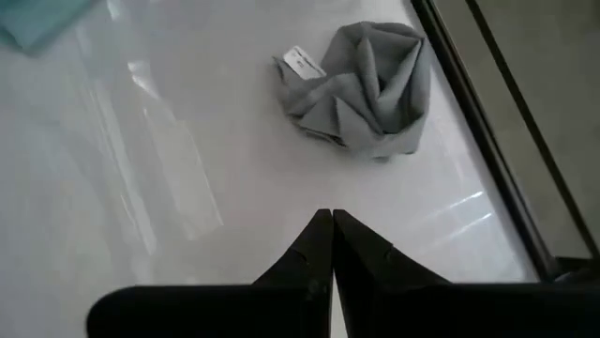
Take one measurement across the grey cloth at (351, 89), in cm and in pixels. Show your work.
Actual size: about 15.8 cm
Opposite edges: (282, 89), (428, 89)
Apparent size = 428 - 282 = 146 px
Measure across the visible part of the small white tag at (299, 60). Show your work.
Actual size: about 4.4 cm
Opposite edges: (289, 51), (316, 77)
Apparent size = sqrt((316 - 289)^2 + (77 - 51)^2) = 37 px
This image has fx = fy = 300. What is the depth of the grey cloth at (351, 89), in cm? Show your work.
Depth = focal length * actual size / apparent size = 300 * 15.8 / 146 = 32.5 cm
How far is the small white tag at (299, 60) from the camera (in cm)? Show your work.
Depth = focal length * actual size / apparent size = 300 * 4.4 / 37 = 35.7 cm
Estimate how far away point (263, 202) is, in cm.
32.7
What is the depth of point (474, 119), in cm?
41.4
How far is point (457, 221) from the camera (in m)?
0.384
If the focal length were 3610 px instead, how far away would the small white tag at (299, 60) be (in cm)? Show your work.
Depth = focal length * actual size / apparent size = 3610 * 4.4 / 37 = 429.3 cm
